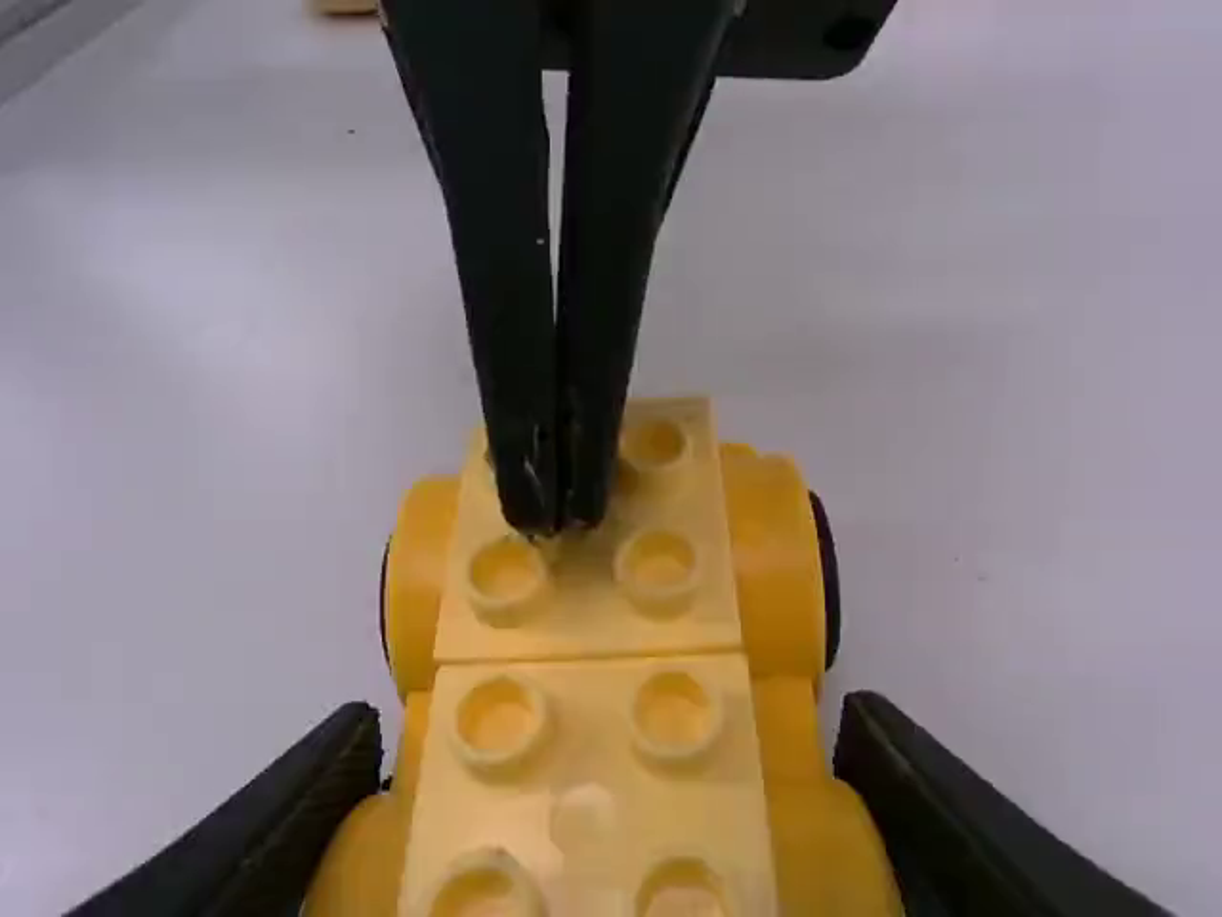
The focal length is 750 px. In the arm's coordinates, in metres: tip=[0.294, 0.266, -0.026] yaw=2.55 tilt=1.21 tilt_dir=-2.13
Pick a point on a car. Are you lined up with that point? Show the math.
Car: at (583, 734)
Going straight down, the gripper lands at: (618, 741)
Offset right in the image ≈ -0.002 m
Offset up in the image ≈ -0.008 m
Image right, in the arm's axes = (cos(yaw), sin(yaw)) = (cos(2.55), sin(2.55)) = (-0.830, 0.558)
Image up, in the arm's axes = (-sin(yaw), cos(yaw)) = (-0.558, -0.830)
Move = offset right × image right + offset up × image up = -0.002 × (-0.830, 0.558) + (-0.008) × (-0.558, -0.830) = (0.006, 0.006) m
New position = tip + move = (0.294, 0.266) + (0.006, 0.006) = (0.300, 0.272) m
Length of the move = √(0.006² + 0.006²) = 0.008 m
Lined up (within 0.02 m)? 0.008 < 0.02, so yes
